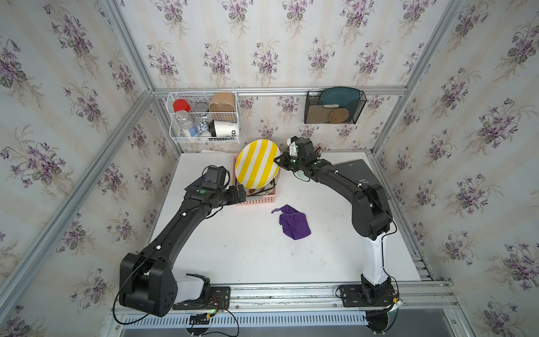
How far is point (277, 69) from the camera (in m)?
0.922
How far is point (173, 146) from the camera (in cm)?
119.8
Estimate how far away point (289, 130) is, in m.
1.173
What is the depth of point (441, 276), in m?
0.808
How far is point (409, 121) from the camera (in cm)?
99.2
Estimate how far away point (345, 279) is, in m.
0.795
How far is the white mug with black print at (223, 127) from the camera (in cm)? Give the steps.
True size ≈ 12.7 cm
Endpoints: (209, 127), (237, 127)
Size in the image = 237 − 209 = 28 px
Focal length ≈ 210 px
Depth = focal length × true size / size in the image = 210 × 12.7 / 28 = 95.2 cm
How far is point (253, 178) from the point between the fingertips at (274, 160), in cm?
13.1
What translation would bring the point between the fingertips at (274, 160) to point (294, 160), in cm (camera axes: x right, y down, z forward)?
8.1, 0.7, -11.5
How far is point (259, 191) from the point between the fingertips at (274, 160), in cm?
16.5
